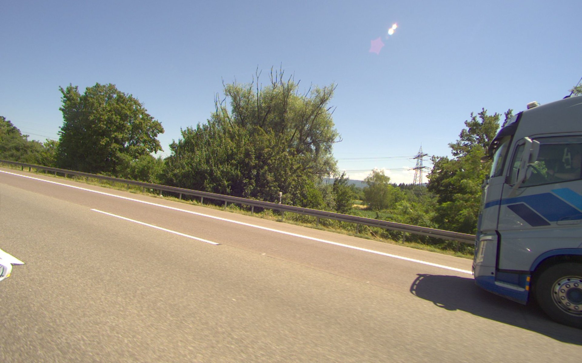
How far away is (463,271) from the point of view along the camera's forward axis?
845 centimetres

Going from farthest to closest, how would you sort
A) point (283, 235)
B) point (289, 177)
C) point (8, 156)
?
point (8, 156) > point (289, 177) > point (283, 235)

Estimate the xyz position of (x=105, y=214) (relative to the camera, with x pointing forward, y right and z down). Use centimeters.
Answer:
(966, -605, 79)

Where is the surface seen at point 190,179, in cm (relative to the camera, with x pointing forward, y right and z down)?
(2160, -737, -73)

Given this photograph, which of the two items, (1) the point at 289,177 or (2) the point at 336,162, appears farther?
(2) the point at 336,162

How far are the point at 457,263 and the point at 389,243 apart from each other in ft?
9.57

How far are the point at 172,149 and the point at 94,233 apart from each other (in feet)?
64.6

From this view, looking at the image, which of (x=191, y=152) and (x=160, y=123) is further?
(x=160, y=123)

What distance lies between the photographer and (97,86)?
32.2 m

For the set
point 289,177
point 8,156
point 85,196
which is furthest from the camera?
point 8,156

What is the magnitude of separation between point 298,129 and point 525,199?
23798 mm

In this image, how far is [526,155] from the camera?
259 inches

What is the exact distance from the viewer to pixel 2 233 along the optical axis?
224 inches

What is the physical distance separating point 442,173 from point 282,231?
22.4 m

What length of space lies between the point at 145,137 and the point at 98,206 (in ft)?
83.1

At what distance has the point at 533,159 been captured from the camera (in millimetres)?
6720

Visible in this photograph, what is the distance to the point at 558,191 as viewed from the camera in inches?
185

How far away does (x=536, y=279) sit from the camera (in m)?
5.40

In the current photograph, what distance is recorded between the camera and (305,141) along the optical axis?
26.1 meters

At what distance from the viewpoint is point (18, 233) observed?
19.5 ft

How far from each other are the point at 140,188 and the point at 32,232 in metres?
20.2

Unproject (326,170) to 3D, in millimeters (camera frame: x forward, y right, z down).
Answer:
(29242, 3331, -1792)

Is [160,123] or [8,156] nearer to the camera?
[160,123]
